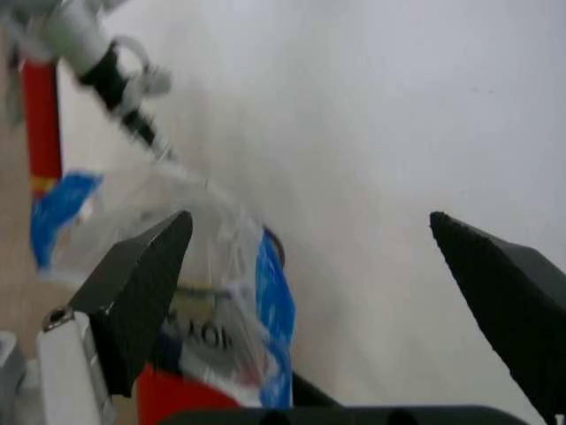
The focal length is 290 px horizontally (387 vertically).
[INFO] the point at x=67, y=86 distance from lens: 820 mm
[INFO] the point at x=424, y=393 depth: 447 mm
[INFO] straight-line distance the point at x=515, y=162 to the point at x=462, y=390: 254 mm
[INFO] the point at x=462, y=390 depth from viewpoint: 420 mm
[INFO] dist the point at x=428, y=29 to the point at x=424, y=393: 401 mm
